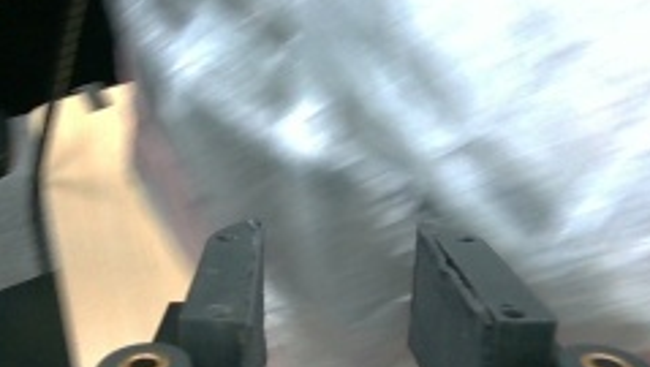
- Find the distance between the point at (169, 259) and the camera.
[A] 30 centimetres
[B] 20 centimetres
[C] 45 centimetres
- C
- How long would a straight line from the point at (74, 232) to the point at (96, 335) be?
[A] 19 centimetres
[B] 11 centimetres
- B
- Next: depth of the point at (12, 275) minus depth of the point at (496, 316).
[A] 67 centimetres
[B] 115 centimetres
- B
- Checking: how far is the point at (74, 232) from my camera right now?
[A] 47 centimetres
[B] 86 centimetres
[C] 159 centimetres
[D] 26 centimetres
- A
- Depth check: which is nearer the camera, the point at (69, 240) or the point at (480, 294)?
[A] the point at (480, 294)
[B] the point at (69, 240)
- A
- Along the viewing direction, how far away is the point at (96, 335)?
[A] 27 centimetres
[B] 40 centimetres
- B
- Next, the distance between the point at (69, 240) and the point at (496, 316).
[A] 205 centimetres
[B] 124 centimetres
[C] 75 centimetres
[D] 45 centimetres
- D
